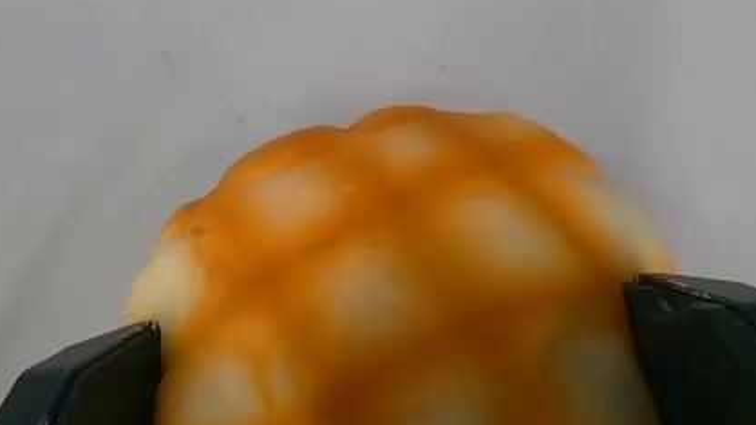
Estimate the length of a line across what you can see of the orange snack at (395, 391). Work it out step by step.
Real span ≈ 5.8 cm
Endpoints: (160, 403), (640, 379)
Apparent span = √((640 - 160)² + (403 - 379)²) = 481 px
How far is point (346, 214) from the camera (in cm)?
9.0
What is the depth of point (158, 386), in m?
0.092
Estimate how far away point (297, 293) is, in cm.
8.4
